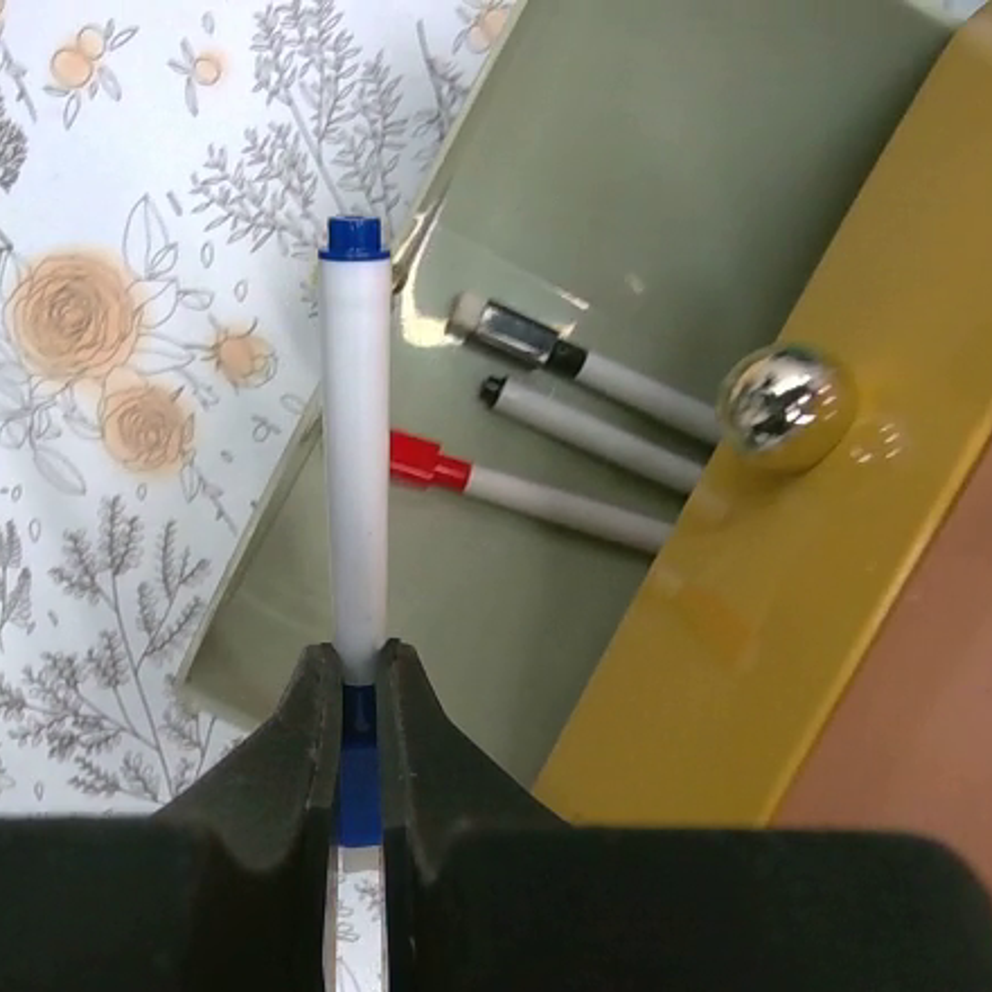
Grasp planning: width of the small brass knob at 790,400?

Close to 2.2 centimetres.

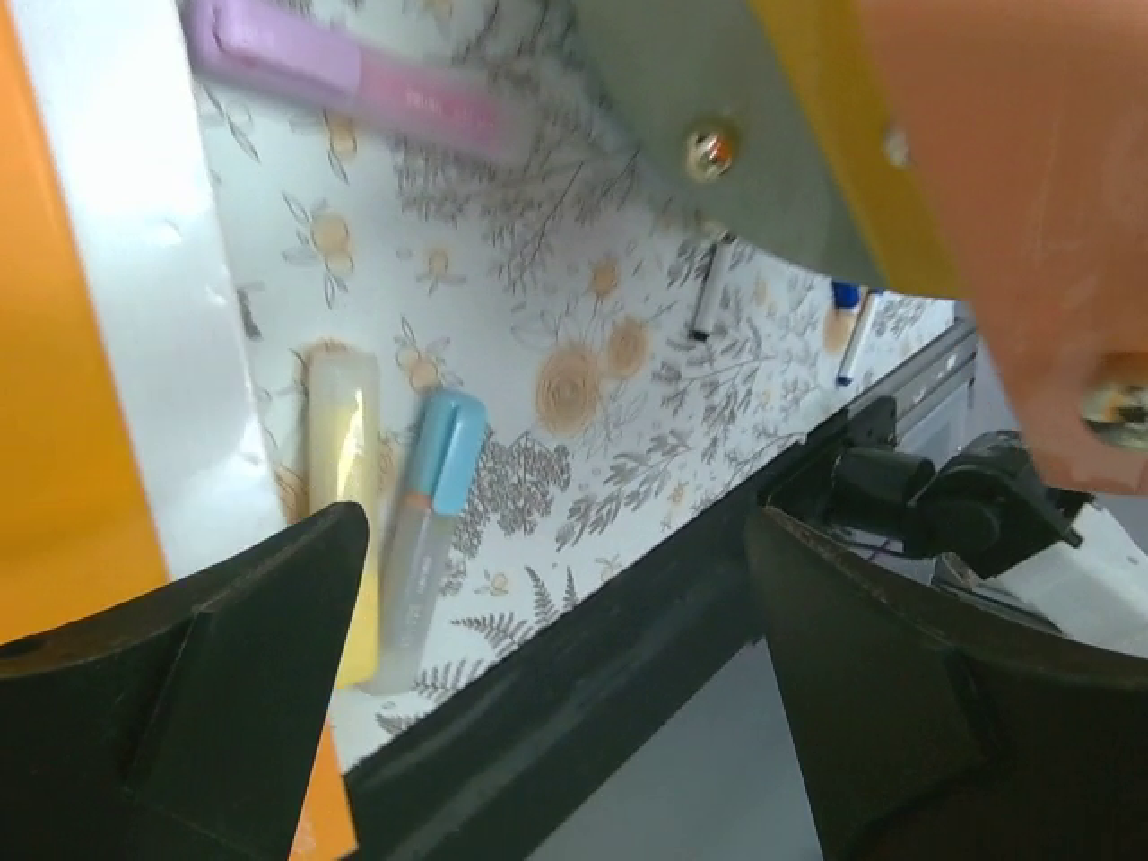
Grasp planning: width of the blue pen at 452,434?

Close to 2.2 centimetres.

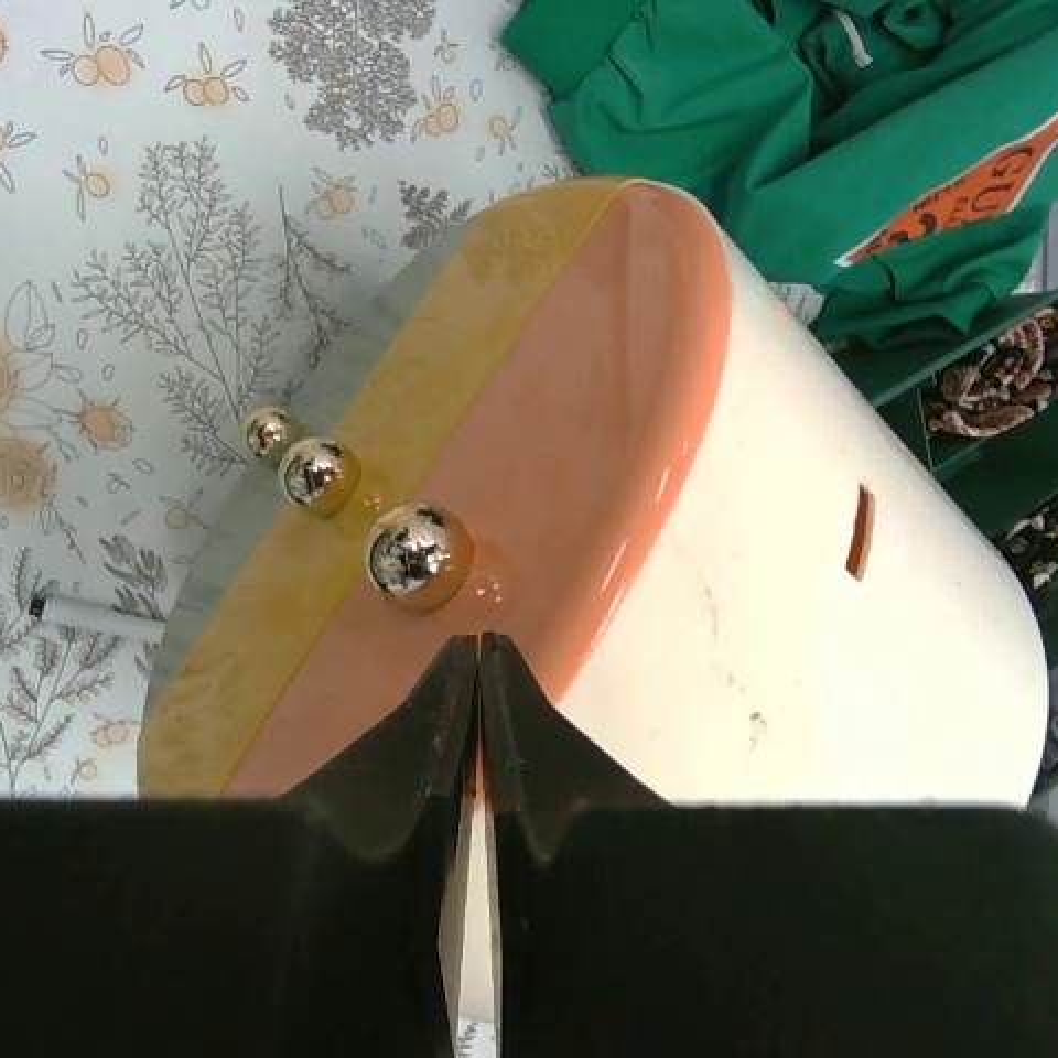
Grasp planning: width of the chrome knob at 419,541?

Close to 2.3 centimetres.

